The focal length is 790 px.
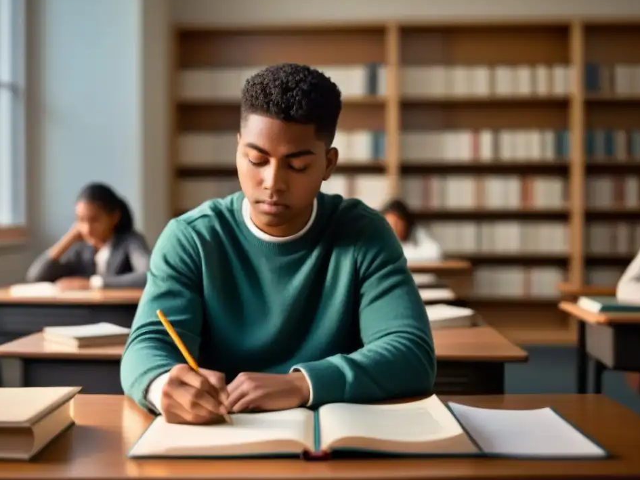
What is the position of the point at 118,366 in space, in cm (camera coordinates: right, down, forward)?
(-51, 32, 202)

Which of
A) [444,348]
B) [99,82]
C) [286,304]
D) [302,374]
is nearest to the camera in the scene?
[302,374]

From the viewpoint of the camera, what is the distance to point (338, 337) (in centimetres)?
142

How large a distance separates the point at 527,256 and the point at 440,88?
1.41 m

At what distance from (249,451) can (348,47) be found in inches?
214

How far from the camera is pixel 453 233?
19.2ft

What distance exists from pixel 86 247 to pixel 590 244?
369 cm

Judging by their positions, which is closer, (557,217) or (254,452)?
(254,452)

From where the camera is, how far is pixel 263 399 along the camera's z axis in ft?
3.62

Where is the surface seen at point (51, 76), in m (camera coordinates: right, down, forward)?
(-1.78, -1.08, 5.20)

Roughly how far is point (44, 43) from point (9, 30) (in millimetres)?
223

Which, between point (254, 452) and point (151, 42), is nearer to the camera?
point (254, 452)

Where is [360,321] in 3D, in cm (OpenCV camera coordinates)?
(7, 15, 141)

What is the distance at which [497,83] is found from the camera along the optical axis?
19.0ft

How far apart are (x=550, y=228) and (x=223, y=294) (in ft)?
15.8

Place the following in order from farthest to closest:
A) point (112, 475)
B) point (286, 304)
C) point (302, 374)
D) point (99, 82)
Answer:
point (99, 82)
point (286, 304)
point (302, 374)
point (112, 475)

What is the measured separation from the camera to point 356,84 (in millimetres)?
5781

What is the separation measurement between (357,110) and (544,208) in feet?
5.16

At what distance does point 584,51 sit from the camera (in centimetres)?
595

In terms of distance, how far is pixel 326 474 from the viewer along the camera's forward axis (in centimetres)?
88

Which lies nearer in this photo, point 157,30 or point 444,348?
point 444,348

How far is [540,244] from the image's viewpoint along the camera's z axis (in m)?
5.84

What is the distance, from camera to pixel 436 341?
2090 mm
